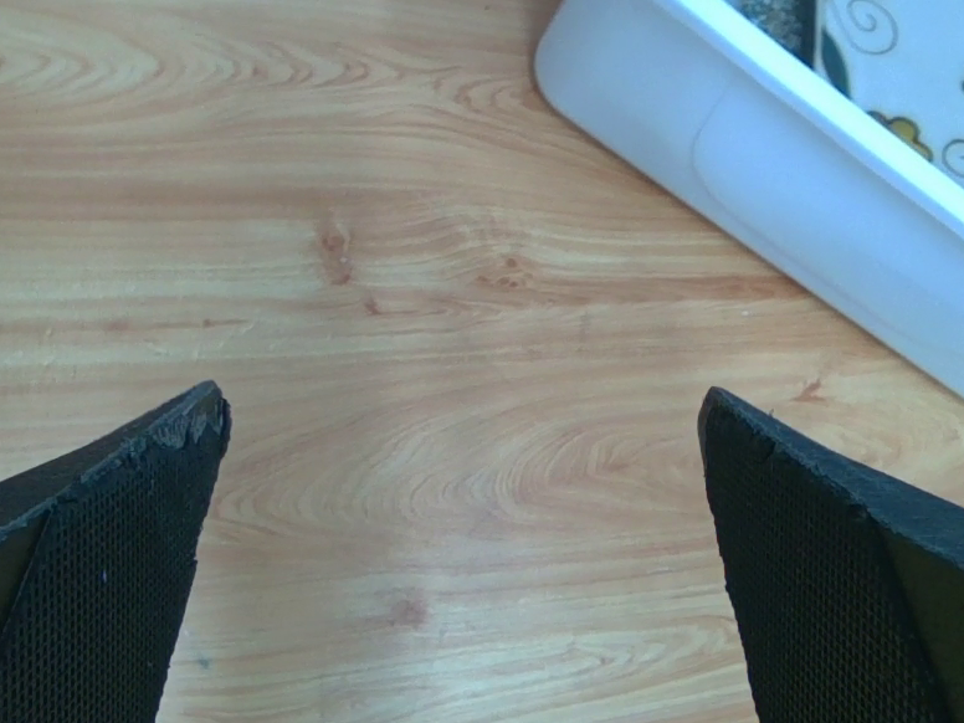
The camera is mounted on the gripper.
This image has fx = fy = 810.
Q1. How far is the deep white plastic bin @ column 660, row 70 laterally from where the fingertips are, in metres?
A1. About 0.087 metres right, I think.

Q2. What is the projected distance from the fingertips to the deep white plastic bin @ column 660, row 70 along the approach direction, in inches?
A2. Still 9.3 inches.

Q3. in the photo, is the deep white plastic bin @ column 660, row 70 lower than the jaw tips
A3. No.

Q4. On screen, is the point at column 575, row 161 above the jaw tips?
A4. Yes.

